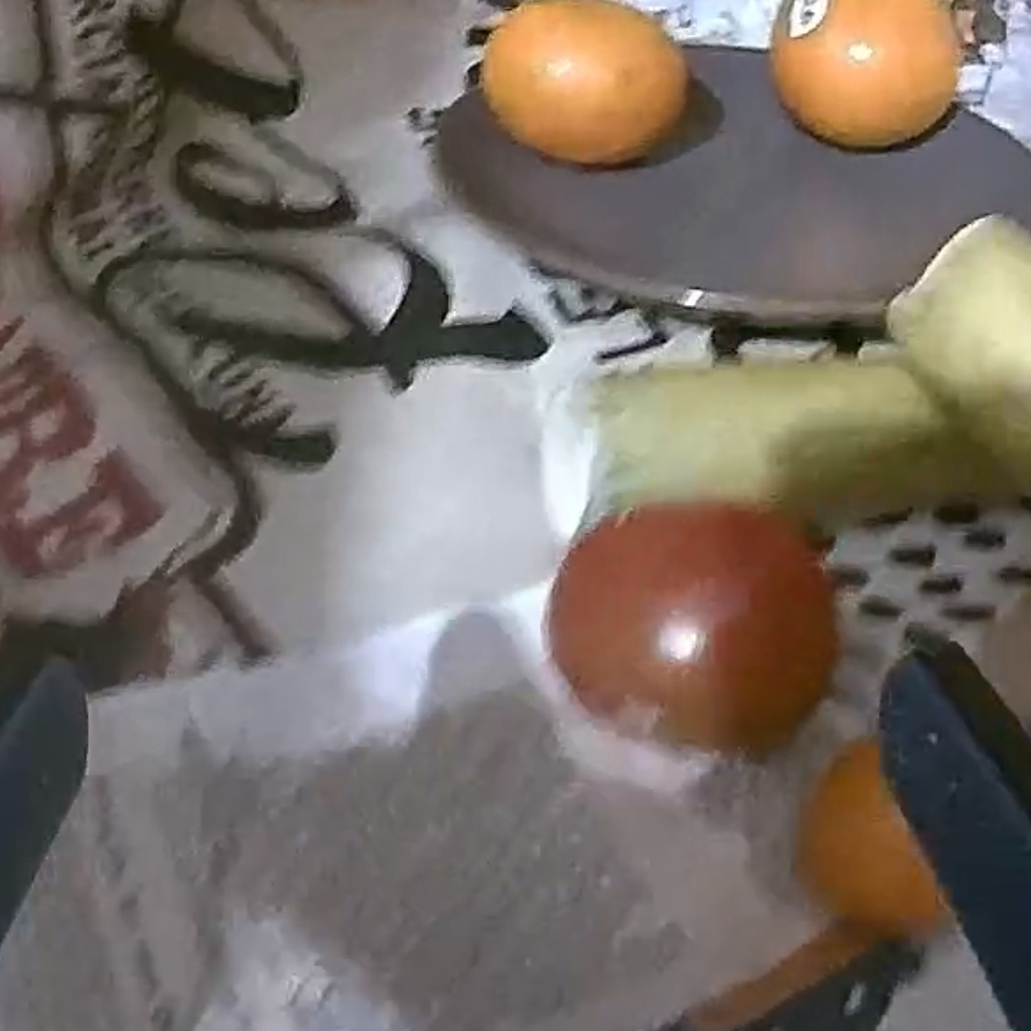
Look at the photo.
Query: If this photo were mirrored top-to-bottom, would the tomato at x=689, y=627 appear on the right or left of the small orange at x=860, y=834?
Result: left
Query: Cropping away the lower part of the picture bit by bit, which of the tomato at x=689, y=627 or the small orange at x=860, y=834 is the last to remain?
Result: the tomato
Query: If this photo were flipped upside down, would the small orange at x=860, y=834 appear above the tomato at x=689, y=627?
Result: yes
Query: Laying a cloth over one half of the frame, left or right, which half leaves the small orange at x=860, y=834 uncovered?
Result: left
